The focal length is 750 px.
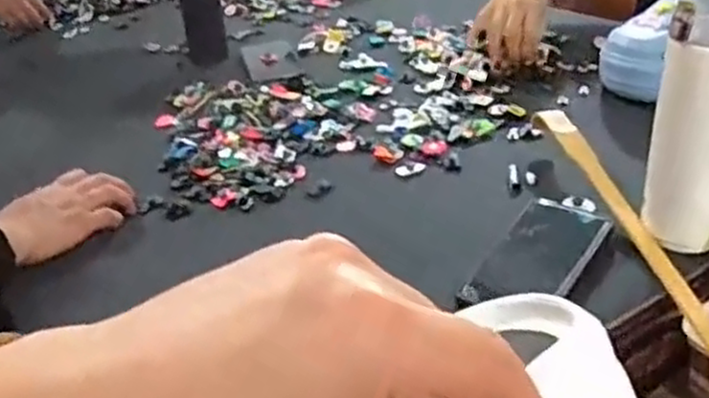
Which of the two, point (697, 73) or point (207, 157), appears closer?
point (697, 73)

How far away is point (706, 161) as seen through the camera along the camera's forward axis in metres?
0.614

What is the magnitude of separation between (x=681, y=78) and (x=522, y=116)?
32.4cm

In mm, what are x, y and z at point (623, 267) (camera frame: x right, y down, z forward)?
(224, 56, 651)

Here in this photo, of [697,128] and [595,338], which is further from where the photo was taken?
[697,128]

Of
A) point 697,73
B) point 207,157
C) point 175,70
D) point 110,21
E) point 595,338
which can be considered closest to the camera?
point 595,338

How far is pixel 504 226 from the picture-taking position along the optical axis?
2.262 ft

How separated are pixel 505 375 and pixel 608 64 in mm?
805

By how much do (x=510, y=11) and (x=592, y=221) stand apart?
40.9 centimetres

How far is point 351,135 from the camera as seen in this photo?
35.28 inches

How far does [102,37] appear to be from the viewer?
4.535 feet

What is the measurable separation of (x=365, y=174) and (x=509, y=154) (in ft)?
0.516

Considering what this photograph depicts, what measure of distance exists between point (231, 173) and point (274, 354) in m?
0.650

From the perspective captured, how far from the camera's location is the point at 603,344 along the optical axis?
289 millimetres

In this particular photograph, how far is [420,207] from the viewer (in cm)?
74.0

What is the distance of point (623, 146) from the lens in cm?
83.2

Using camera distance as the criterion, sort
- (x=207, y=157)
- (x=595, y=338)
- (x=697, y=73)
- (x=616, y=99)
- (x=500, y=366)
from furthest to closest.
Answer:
(x=616, y=99)
(x=207, y=157)
(x=697, y=73)
(x=595, y=338)
(x=500, y=366)

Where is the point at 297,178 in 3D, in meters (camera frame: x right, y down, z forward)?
(-0.063, -0.023, 0.821)

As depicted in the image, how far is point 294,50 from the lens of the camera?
118.4 cm

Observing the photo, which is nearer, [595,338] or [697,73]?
[595,338]

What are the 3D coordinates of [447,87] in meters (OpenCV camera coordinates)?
(0.122, -0.148, 0.993)

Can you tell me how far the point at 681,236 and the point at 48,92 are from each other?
89.4 cm

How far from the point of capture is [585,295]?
0.616 metres
